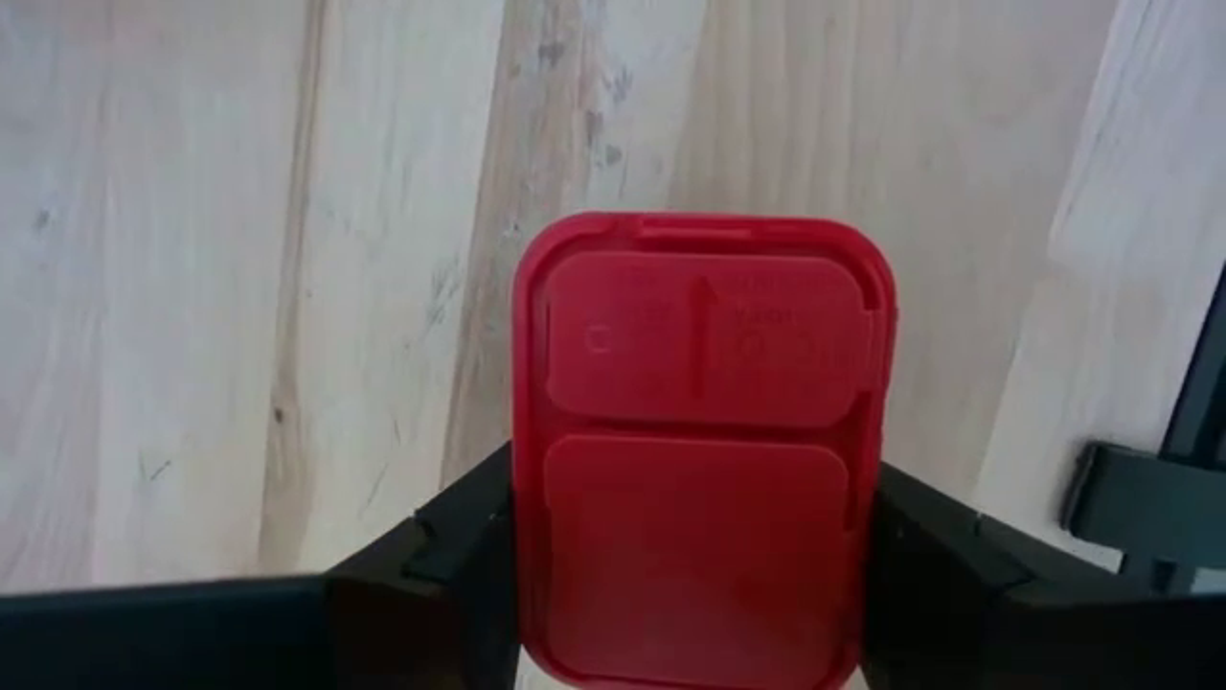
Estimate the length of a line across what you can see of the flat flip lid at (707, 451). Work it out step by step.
True size ≈ 4.6 cm
Endpoints: (512, 451), (880, 451)
Apparent size = 880 - 512 = 368 px
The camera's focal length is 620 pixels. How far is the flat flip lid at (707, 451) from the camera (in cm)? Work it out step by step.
Depth = focal length × true size / apparent size = 620 × 4.6 / 368 = 7.8 cm
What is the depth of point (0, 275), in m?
0.158
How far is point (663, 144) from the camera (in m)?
0.147
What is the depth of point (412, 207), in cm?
15.2
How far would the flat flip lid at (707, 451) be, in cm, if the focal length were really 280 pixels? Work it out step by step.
Depth = focal length × true size / apparent size = 280 × 4.6 / 368 = 3.5 cm
